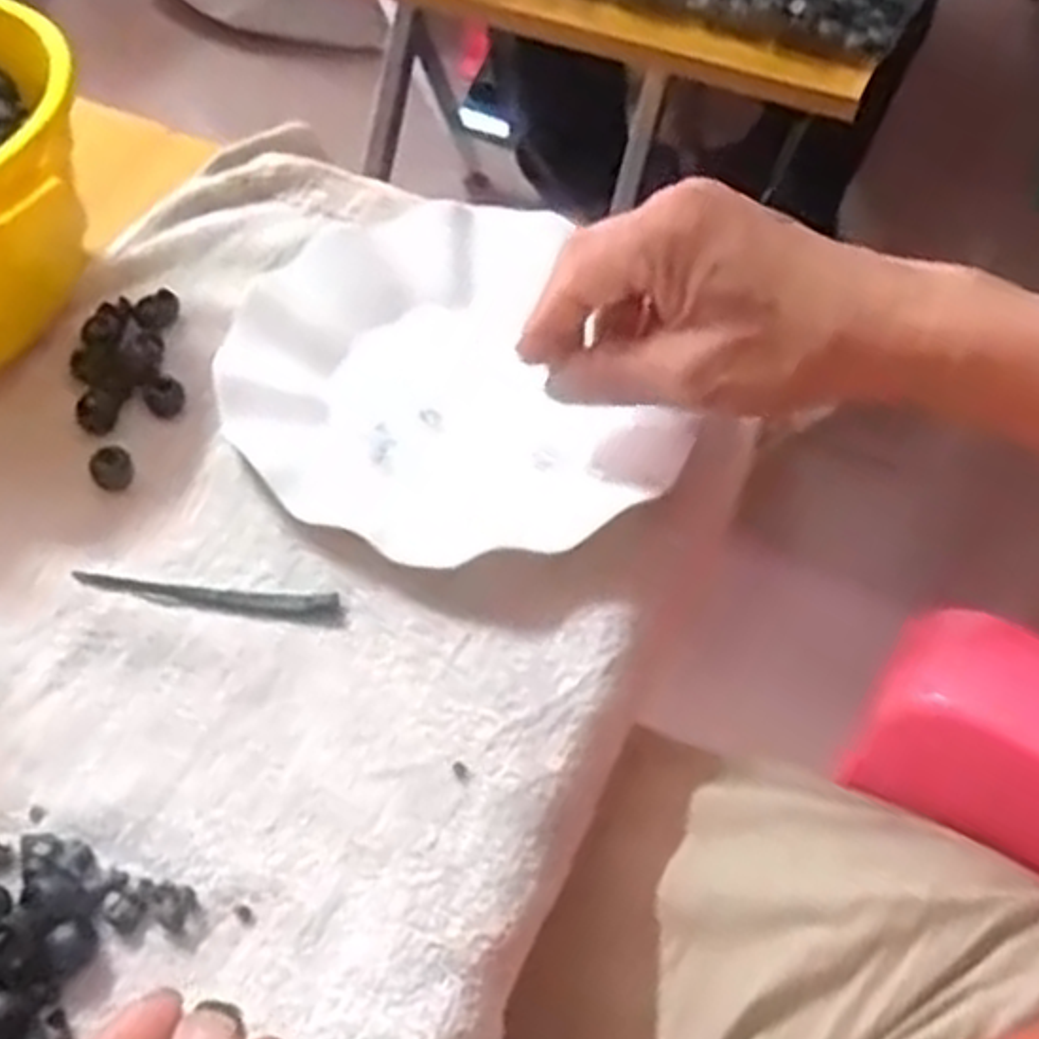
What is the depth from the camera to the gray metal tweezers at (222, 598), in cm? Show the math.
Opposite edges: (81, 584), (346, 609)
Physical size parallel to the image plane ≈ 9.2 cm
Size in the image = √((346 - 81)² + (609 - 584)²) = 266 px
Focal length ≈ 1340 px
Distance from the camera = focal length × physical size / size in the image = 1340 × 9.2 / 266 = 46.3 cm
